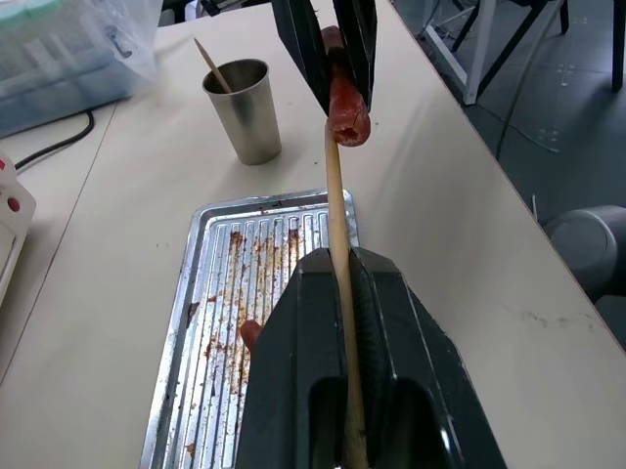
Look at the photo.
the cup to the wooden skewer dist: 10.1 inches
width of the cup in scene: 2.0 inches
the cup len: 3.9 inches
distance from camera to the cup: 13.3 inches
